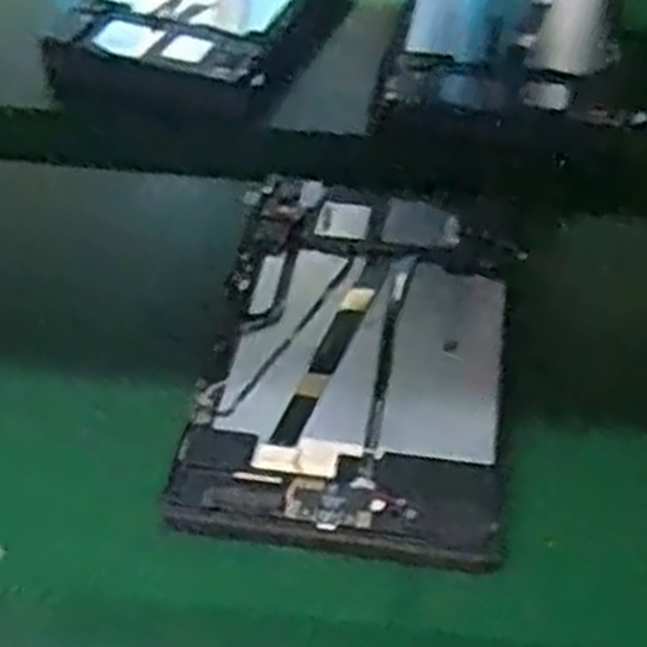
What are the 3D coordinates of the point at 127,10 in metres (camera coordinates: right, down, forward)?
(-0.138, -0.220, 0.749)

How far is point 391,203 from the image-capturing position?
24.40 inches

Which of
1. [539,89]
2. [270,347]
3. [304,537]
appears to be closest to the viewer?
[304,537]

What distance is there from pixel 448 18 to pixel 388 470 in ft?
1.28

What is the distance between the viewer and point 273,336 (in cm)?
53.9

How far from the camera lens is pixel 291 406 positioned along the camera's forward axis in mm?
507

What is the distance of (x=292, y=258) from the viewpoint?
584mm

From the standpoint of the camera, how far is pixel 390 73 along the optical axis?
0.69 meters

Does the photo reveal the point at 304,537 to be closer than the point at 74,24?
Yes

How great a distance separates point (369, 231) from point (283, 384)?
4.98 inches

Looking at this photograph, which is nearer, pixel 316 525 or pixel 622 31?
pixel 316 525

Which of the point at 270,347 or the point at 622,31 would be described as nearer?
the point at 270,347

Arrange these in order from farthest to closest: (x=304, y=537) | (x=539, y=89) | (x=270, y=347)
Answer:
(x=539, y=89) > (x=270, y=347) > (x=304, y=537)

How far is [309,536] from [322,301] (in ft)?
0.48

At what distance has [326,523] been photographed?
0.46m

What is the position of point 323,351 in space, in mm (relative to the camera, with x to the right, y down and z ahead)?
(0, 14, 533)

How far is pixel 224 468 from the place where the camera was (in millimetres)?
481

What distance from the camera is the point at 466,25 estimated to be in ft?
2.43

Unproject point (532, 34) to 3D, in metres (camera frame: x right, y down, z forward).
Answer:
(0.144, -0.200, 0.736)

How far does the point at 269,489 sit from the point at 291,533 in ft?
0.08

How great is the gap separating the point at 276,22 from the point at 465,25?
13.2 cm

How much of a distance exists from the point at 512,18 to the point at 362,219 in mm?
236

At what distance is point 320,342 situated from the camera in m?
0.54
